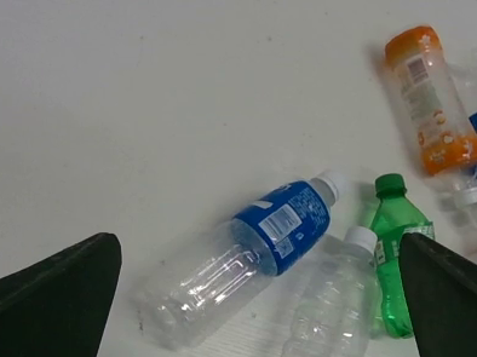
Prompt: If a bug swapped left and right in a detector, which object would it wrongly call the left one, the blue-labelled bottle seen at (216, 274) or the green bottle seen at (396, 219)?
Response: the green bottle

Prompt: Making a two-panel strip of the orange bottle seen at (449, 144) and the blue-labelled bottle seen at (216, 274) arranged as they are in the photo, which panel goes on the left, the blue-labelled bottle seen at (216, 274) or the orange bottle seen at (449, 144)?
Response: the blue-labelled bottle

